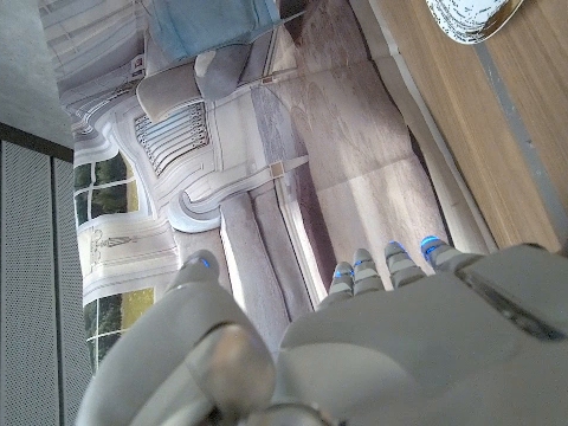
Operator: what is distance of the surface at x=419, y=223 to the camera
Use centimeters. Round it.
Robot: About 37 cm.
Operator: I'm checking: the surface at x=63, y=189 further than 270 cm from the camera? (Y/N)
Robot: N
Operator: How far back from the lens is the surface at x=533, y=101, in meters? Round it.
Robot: Looks like 0.21 m.
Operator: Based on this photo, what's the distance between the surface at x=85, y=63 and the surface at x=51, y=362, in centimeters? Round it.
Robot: The distance is about 107 cm.
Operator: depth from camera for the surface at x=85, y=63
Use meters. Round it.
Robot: The camera is 0.83 m from the surface at x=85, y=63.
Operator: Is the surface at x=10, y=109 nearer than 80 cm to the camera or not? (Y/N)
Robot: N
